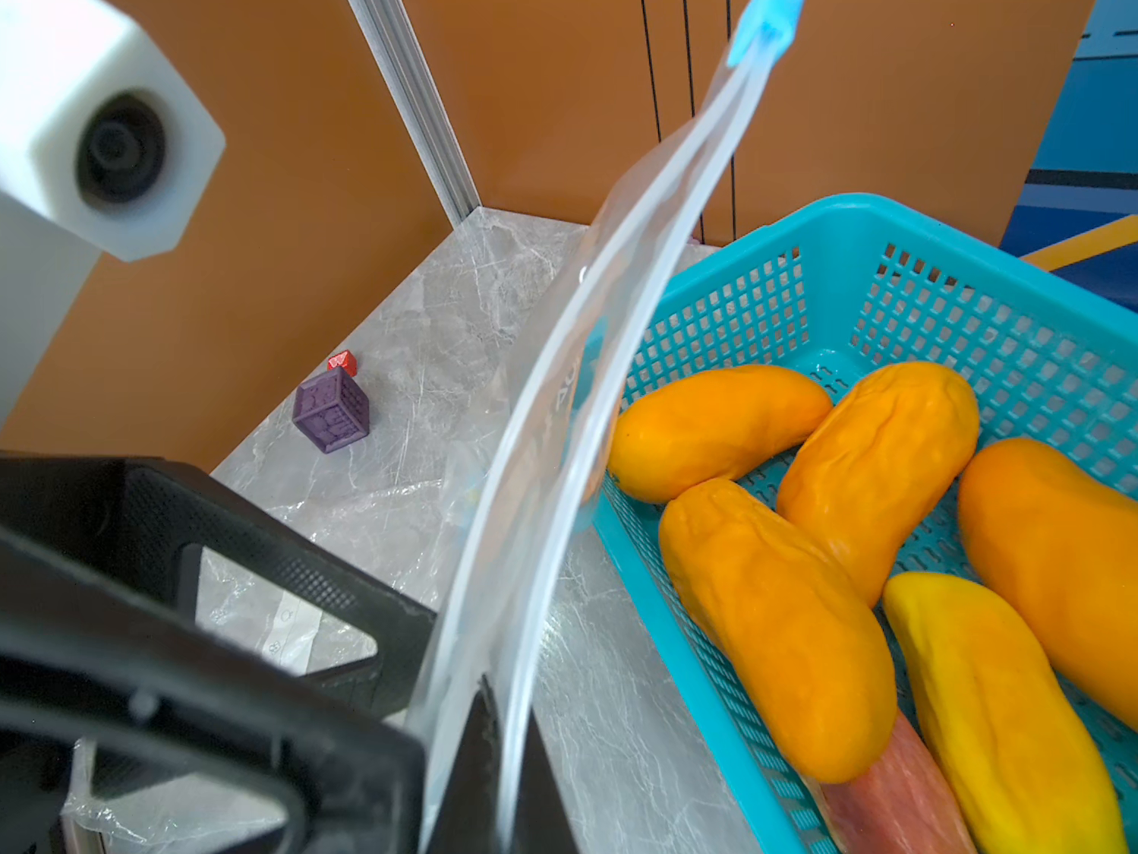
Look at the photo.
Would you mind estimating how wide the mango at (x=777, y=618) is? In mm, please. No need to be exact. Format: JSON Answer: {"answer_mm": 63}
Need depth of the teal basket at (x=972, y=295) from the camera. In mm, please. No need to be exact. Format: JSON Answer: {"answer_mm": 291}
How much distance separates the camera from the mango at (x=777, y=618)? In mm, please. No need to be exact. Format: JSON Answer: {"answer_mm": 220}
